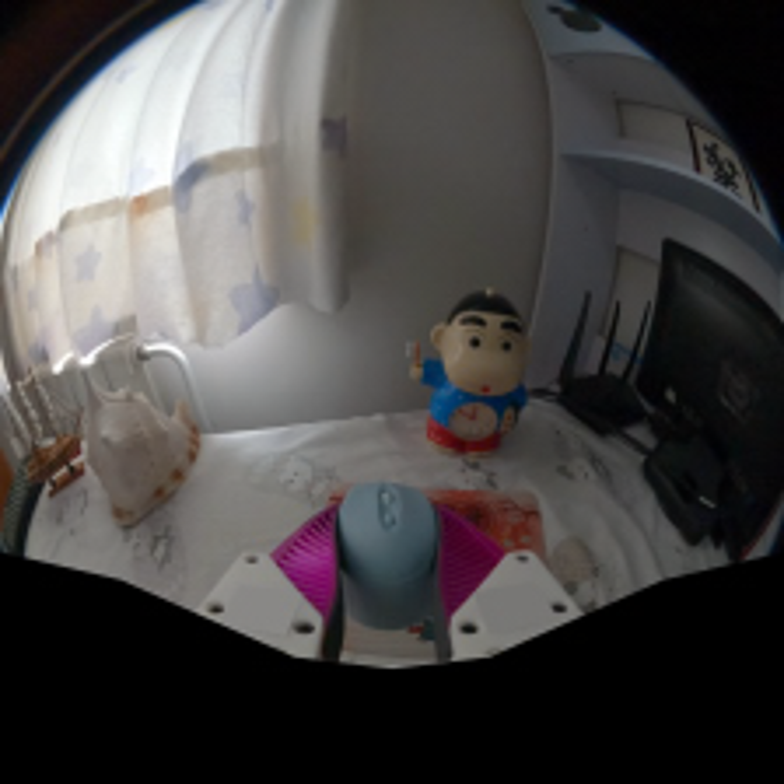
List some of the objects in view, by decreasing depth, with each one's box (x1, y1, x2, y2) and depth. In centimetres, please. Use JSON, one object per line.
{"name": "black wifi router", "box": [556, 294, 651, 434], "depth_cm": 49.9}
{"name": "red mouse pad", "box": [329, 486, 546, 564], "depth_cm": 32.7}
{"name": "cartoon boy figurine", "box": [410, 290, 528, 458], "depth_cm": 32.6}

